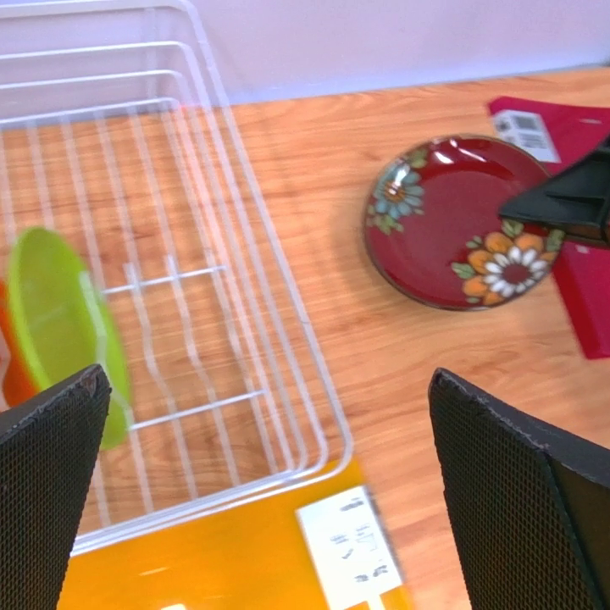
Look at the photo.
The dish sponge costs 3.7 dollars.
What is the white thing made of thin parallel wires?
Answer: A dish rack
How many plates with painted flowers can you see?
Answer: I can see one plate with painted flowers.
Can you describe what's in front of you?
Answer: A white wire rack holding a green dish stands on a wooden surface near a dark red floral plate, with another black gripper reaching in from the right.
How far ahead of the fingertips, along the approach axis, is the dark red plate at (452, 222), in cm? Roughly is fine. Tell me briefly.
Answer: 30 cm along the approach axis.
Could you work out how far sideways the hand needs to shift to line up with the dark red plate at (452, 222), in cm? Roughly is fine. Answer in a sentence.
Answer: I'd say 16 cm to the right.
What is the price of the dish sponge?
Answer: The dish sponge costs 3.7 dollars.
